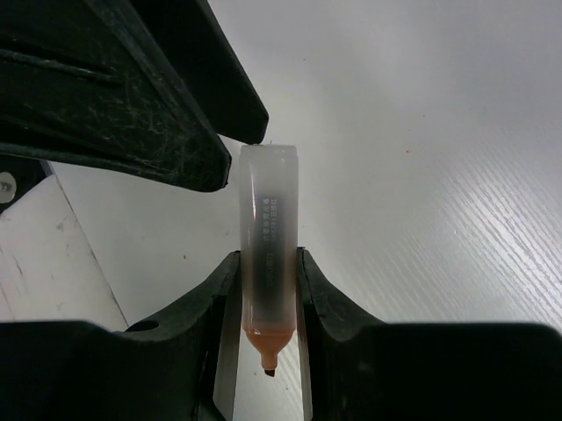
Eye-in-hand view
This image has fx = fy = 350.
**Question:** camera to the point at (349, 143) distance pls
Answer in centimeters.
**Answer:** about 25.2cm

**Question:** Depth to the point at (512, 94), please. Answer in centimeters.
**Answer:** about 22.5cm

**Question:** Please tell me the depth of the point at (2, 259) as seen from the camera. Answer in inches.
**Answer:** about 13.3in

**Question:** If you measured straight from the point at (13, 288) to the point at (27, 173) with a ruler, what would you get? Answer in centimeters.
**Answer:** about 11.1cm

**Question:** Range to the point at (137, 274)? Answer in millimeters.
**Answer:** about 293mm

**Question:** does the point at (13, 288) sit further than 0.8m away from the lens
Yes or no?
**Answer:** no

